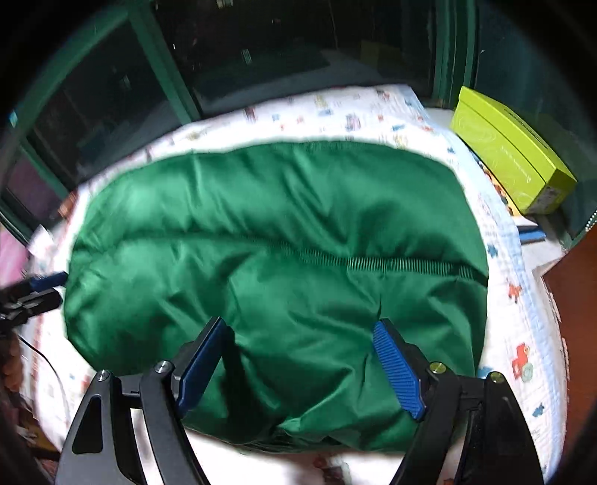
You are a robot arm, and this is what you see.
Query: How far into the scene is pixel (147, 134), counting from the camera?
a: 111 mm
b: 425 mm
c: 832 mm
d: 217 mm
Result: b
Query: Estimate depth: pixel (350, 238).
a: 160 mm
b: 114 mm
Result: b
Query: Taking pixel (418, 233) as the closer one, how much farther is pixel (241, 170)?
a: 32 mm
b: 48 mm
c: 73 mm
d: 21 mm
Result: a
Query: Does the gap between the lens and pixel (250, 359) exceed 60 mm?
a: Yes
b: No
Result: a
